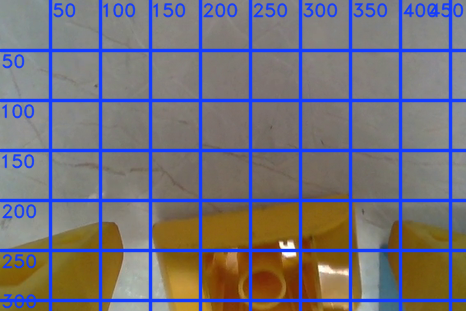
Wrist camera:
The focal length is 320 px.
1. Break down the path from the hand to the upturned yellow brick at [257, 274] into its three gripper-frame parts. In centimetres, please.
right by 0.1 centimeters; down by 0.7 centimeters; back by 0.6 centimeters
